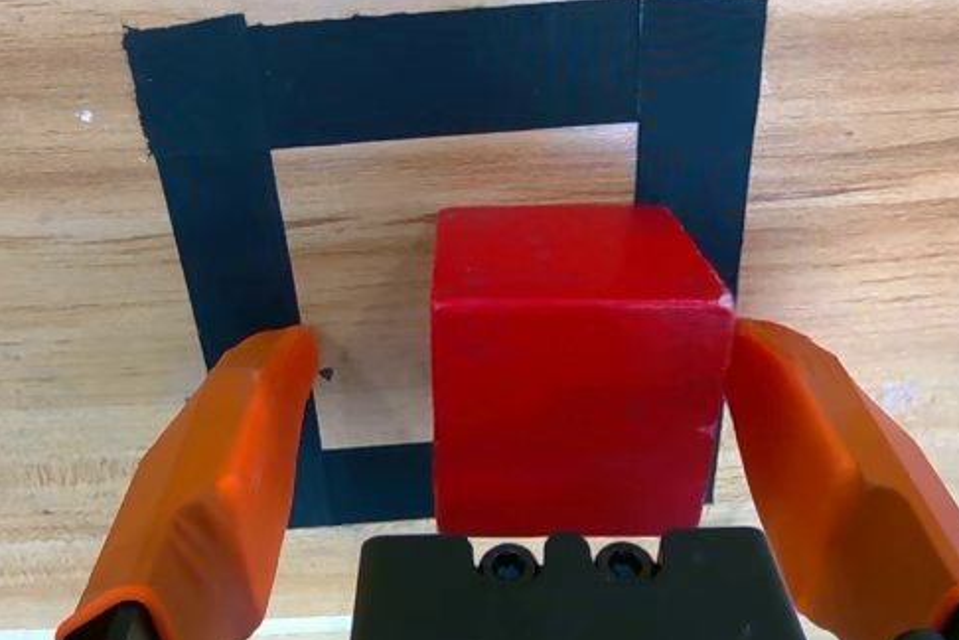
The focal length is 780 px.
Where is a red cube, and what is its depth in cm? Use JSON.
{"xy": [583, 319], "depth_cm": 9.9}
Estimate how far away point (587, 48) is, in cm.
12.5
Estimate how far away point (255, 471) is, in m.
0.105
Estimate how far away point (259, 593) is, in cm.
10.4
